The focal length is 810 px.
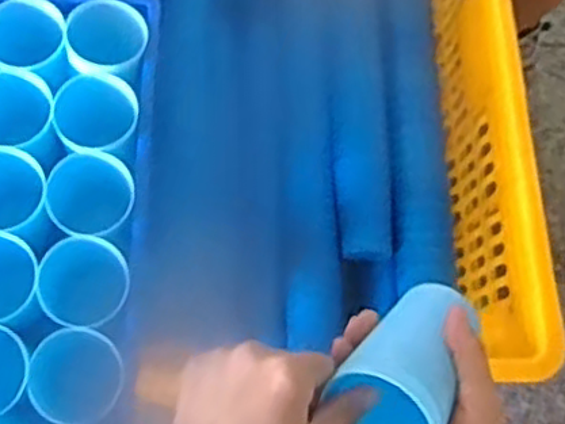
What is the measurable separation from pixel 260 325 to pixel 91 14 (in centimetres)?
40.4

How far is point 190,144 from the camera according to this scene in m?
0.92

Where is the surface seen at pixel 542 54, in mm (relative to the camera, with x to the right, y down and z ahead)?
(489, -310, 1623)

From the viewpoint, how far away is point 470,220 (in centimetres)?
86.5

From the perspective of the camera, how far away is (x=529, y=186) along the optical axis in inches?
29.13

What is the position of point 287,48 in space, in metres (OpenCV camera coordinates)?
(0.002, -0.190, 0.926)

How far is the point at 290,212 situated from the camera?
0.90 metres

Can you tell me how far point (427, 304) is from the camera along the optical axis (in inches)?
20.76

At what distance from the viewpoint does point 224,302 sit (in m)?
0.88

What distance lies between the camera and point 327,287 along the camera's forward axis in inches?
34.74

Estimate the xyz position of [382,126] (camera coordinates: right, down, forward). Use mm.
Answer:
(105, -97, 910)

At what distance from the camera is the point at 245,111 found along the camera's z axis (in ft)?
3.02

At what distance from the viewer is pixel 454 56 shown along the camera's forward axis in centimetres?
90.6
